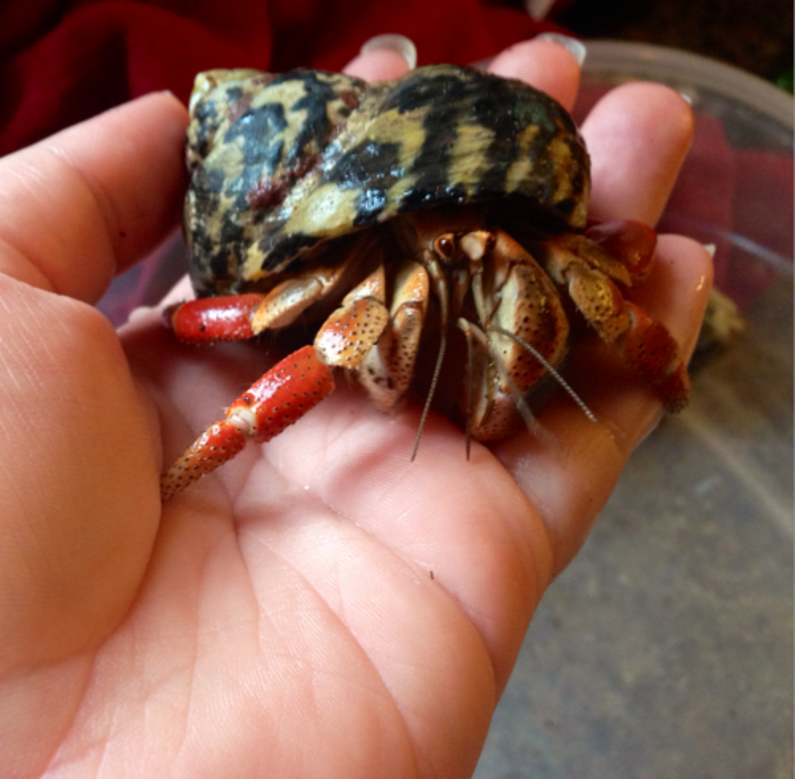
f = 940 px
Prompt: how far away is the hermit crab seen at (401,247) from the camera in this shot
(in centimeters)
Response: 14.5 cm.

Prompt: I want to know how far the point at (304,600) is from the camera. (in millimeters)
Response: Maybe 121 mm.

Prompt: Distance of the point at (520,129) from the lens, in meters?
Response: Looks like 0.130 m.

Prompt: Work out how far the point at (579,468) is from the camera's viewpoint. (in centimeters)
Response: 14.4 cm or so.

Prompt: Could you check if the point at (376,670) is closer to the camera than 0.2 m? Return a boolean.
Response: True

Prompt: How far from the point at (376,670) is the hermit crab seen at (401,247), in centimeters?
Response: About 6.3 cm.

